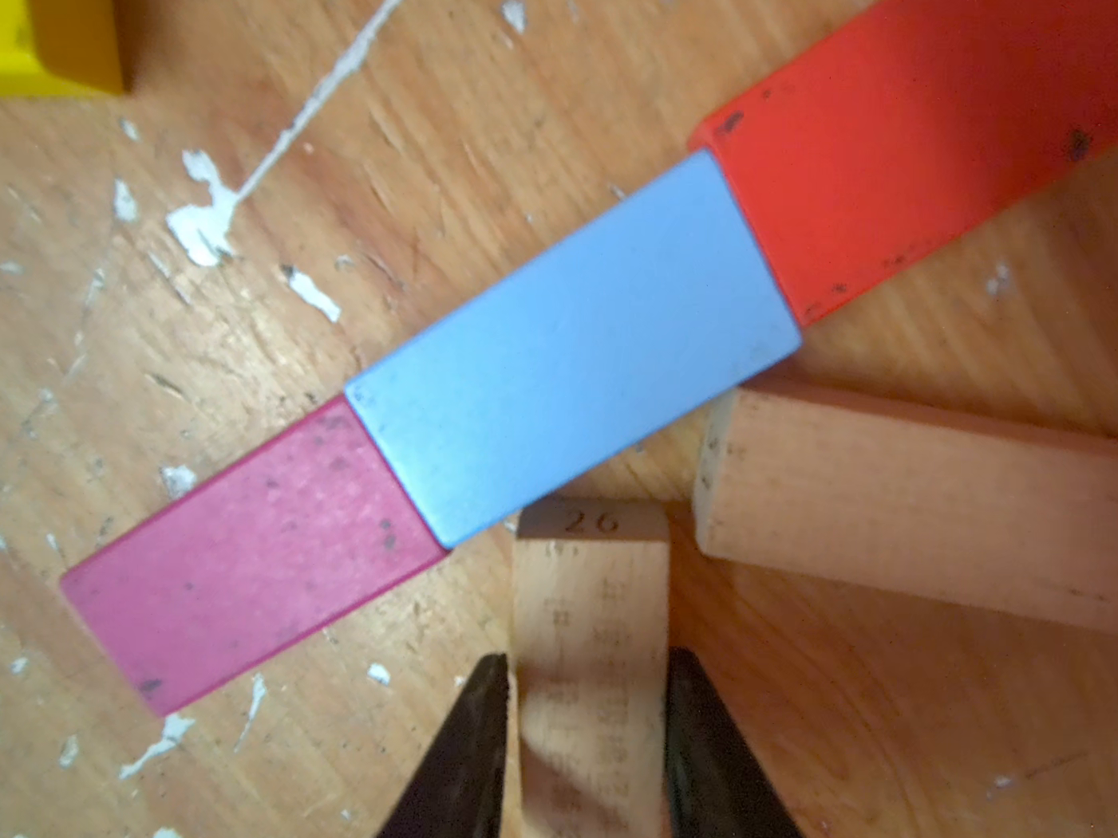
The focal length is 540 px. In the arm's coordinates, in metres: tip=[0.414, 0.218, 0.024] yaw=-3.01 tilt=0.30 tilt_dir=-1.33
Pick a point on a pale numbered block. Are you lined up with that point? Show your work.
Pale numbered block: at (593, 592)
Spot straight below the gripper: (590, 684)
Offset right in the picture: about 0.001 m
Offset up in the picture: about 0.022 m
Picture right, in the arm's axes = (cos(yaw), sin(yaw)) = (cos(-3.01), sin(-3.01)) = (-0.991, -0.131)
Picture up, in the arm's axes = (-sin(yaw), cos(yaw)) = (0.131, -0.991)
Move = offset right * picture right + offset up * picture up = 0.001 * (-0.991, -0.131) + 0.022 * (0.131, -0.991) = (0.002, -0.022) m
Target = tip + move = (0.414, 0.218) + (0.002, -0.022) = (0.416, 0.196) m
Length of the move = sqrt(0.002^2 + (-0.022)^2) = 0.022 m
Lined up (within 0.02 m)? 0.022 >= 0.02, so no
